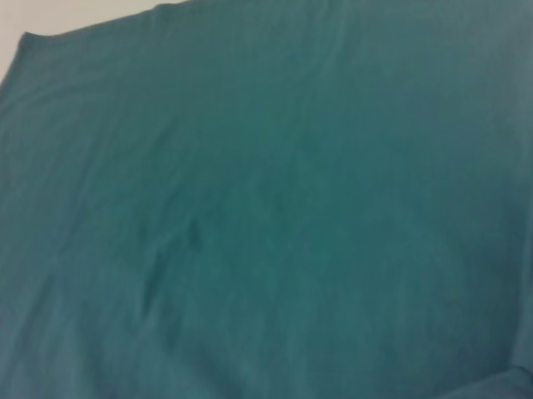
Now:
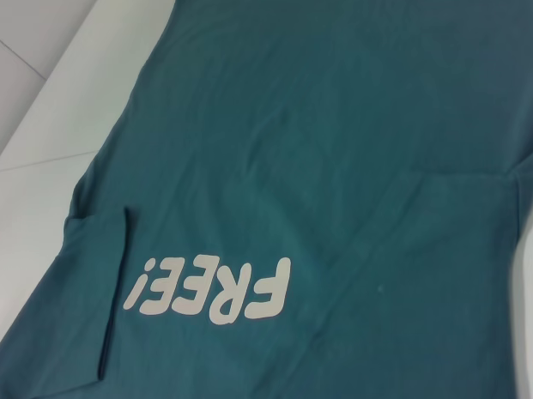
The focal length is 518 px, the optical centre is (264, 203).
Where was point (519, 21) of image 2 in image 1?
[508, 142]
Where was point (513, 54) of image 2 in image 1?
[513, 186]
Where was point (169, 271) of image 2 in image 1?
out of view
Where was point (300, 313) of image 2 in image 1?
out of view
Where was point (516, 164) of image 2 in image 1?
out of view
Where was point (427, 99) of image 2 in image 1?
[408, 234]
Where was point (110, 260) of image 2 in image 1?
out of view
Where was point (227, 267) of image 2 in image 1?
out of view
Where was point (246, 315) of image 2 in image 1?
out of view
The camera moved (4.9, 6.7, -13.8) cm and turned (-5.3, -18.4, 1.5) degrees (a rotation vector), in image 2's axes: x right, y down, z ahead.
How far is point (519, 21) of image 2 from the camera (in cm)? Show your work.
In image 1: (508, 142)
Lens distortion: small
With the camera's turn undone = (508, 142) rotated by (5.3, 18.4, -1.5) degrees = (763, 60)
Disparity in x = 763 − 519 = 244 px
Pixels from centre = 763 − 264 = 499 px
Depth = (focal length × move right − pixels from centre × move ahead) ÷ disparity = (518 × 4.9 − 499 × (-13.8)) ÷ 244 = (2538.2 − (-6886.2)) ÷ 244 = 9424.4 ÷ 244 = 38.6 cm
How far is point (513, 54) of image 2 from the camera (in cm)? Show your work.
In image 1: (513, 186)
Lens distortion: small
With the camera's turn undone = (513, 186) rotated by (5.3, 18.4, -1.5) degrees = (768, 116)
Disparity in x = 768 − 513 = 255 px
Pixels from centre = 768 − 264 = 504 px
Depth = (focal length × move right − pixels from centre × move ahead) ÷ disparity = (518 × 4.9 − 504 × (-13.8)) ÷ 255 = (2538.2 − (-6955.2)) ÷ 255 = 9493.4 ÷ 255 = 37.2 cm
